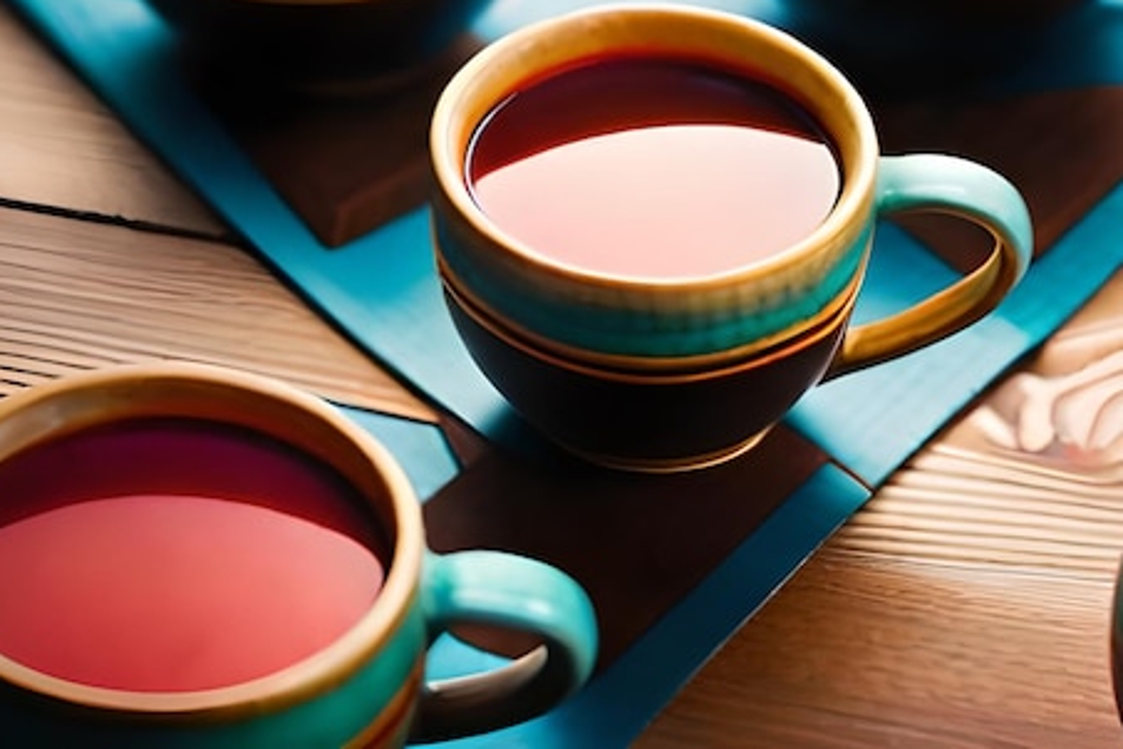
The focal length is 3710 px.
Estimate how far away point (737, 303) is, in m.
0.63
